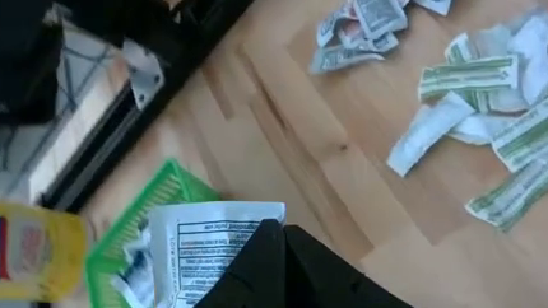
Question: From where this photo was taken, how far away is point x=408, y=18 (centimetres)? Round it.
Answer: It's roughly 30 cm from the lens.

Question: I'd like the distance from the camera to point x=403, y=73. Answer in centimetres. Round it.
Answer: Looks like 29 cm.

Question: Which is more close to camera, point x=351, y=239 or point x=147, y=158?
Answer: Point x=351, y=239, it seems.

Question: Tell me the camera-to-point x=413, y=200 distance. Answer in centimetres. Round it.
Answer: About 26 cm from the camera.

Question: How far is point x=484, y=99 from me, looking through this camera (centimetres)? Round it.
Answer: Estimated at 24 cm.

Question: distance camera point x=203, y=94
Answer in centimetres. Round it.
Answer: It's roughly 43 cm from the lens.

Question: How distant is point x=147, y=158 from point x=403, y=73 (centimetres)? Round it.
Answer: I'd say 30 cm.

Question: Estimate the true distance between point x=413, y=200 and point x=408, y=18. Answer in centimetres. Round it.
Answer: About 13 cm.

